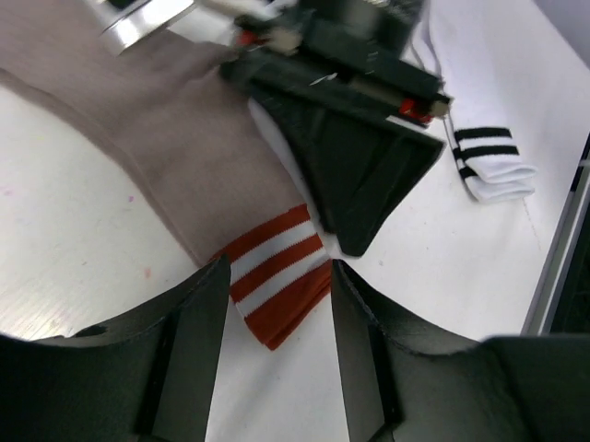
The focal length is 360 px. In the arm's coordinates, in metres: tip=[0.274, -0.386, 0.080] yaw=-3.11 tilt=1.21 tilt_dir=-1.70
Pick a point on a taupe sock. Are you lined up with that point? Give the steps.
Taupe sock: pixel (157, 106)
Where the gripper would land if it went straight down: (241, 283)
Gap right in the picture ≈ -0.057 m
Gap up in the picture ≈ 0.100 m
Picture right, in the arm's axes = (cos(yaw), sin(yaw)) = (cos(-3.11), sin(-3.11)) = (-1.000, -0.032)
Picture up, in the arm's axes = (-sin(yaw), cos(yaw)) = (0.032, -1.000)
Move = gap right * picture right + gap up * picture up = -0.057 * (-1.000, -0.032) + 0.100 * (0.032, -1.000) = (0.060, -0.098) m
Goal = tip + move = (0.274, -0.386) + (0.060, -0.098) = (0.334, -0.484) m
Length of the move = sqrt(0.060^2 + (-0.098)^2) = 0.115 m
Lined up (within 0.02 m)? 0.115 >= 0.02, so no
